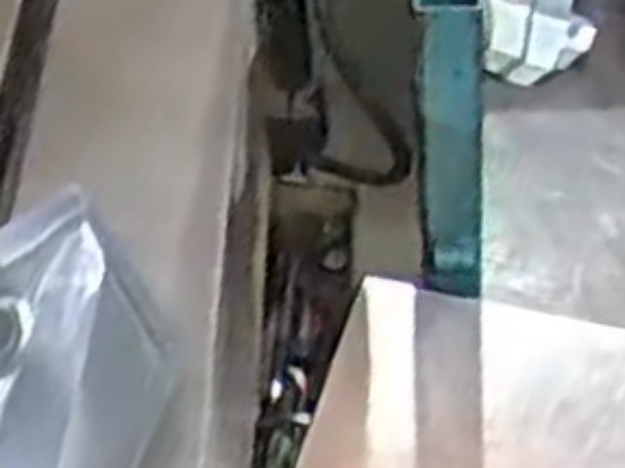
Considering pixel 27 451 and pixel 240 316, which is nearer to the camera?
pixel 27 451

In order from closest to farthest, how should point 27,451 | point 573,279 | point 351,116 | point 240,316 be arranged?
point 27,451 < point 240,316 < point 351,116 < point 573,279

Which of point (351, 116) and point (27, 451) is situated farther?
point (351, 116)

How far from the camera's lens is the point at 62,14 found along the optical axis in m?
0.90

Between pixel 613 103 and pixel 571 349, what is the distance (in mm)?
445

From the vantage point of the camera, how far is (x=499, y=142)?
1311 mm

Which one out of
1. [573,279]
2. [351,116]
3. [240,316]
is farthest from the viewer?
[573,279]

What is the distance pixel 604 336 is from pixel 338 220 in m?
0.26

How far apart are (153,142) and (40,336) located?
0.992 feet

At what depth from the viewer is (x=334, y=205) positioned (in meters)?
1.11

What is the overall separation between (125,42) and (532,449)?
355mm

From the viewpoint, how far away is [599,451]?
35.09 inches

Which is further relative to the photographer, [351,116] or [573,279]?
[573,279]

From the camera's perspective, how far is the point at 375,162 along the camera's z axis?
110.1cm

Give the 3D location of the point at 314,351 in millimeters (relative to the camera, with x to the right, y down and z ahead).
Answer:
(2, 84, 1049)

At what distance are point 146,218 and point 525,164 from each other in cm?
50.5

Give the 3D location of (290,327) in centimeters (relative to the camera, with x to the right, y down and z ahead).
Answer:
(-1.5, 6.7, 106.3)

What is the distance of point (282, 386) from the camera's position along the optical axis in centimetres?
105.1

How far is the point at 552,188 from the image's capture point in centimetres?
128.2

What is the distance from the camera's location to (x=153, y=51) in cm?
92.7

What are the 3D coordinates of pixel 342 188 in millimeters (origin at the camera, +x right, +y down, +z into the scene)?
(23, -34, 1108)

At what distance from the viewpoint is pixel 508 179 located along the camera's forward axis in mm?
1286

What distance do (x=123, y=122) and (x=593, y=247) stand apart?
48.3cm
